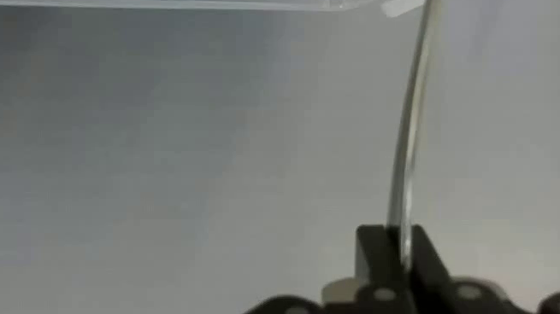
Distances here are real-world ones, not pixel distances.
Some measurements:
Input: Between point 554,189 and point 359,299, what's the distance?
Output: Approximately 101.4 centimetres
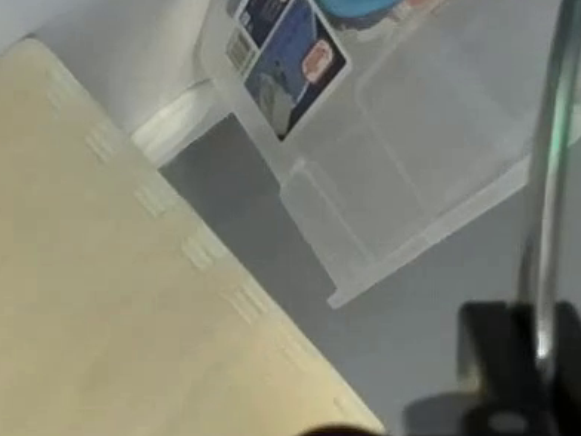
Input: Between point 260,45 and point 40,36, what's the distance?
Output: Approximately 9.1 centimetres
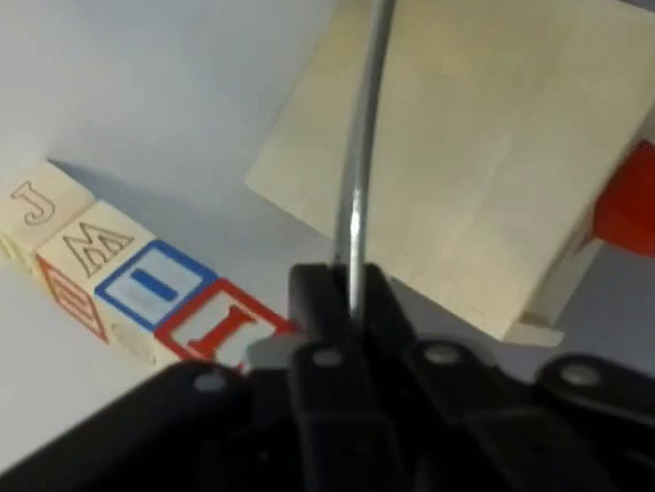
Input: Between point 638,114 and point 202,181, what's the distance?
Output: Approximately 18.1 centimetres
